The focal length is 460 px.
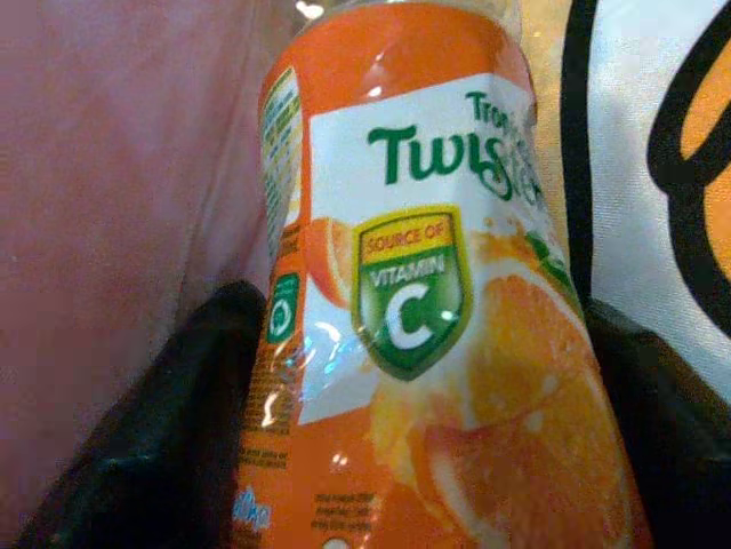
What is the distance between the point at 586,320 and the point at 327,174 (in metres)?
0.05

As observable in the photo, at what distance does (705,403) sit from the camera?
63mm

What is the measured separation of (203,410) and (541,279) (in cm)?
5.0

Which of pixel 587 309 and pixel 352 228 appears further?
pixel 587 309

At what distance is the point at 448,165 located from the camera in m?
0.07

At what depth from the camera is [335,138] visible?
2.84 inches

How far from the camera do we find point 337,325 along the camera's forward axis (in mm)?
64

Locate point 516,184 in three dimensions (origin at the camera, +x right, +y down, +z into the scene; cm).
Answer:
(2.3, -1.3, 7.1)

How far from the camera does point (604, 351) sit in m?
0.08

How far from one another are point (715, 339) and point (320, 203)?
0.238ft

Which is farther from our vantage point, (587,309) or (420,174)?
(587,309)

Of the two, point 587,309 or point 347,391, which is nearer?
point 347,391

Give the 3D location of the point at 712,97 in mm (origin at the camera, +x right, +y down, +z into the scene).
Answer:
(69, -35, 92)

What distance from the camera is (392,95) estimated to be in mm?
71

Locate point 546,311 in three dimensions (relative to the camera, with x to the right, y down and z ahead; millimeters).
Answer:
(25, 6, 64)

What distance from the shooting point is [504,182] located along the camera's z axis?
0.228 feet

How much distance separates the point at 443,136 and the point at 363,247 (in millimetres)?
20

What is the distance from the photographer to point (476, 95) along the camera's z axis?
7.2 cm

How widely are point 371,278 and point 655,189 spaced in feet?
0.23

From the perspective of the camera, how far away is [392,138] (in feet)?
0.23
